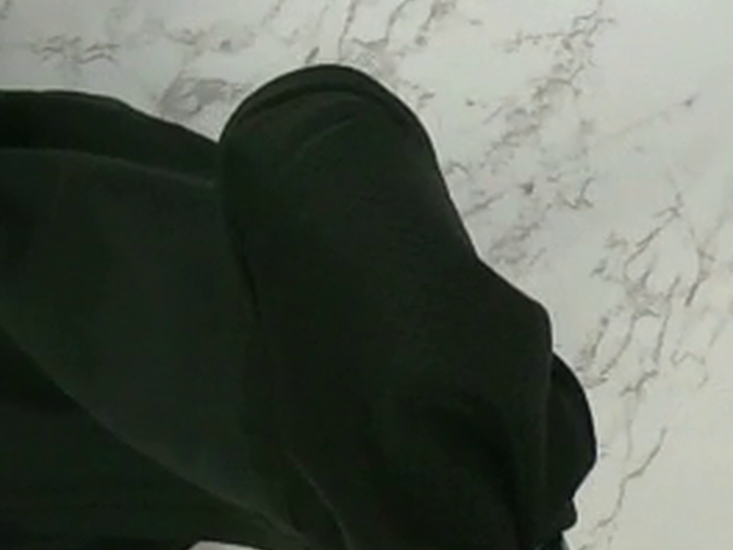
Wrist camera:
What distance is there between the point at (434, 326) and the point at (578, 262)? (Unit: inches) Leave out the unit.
10.8

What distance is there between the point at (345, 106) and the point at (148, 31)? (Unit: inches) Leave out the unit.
8.3

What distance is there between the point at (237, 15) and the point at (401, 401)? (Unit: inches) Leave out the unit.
10.5

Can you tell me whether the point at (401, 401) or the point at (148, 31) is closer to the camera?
point at (401, 401)

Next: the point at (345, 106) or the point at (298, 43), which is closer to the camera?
point at (345, 106)

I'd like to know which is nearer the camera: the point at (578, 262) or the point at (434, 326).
point at (434, 326)

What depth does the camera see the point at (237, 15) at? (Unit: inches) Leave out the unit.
14.9

